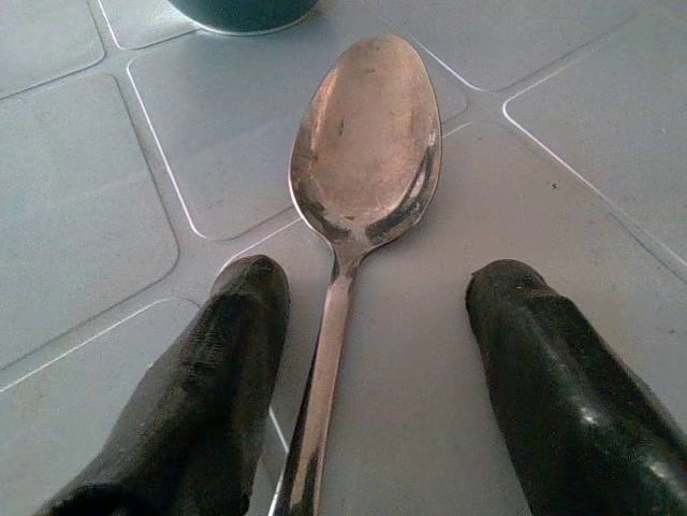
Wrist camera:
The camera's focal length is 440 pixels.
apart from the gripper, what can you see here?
there's a metal spoon and part of a round dark green thing, on a grey surface with a pattern of lines.
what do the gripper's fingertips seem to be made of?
they look like black rubber or a similar soft plastic.
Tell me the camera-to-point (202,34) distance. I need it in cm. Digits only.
16.3
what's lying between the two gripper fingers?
the handle of a spoon is between them.
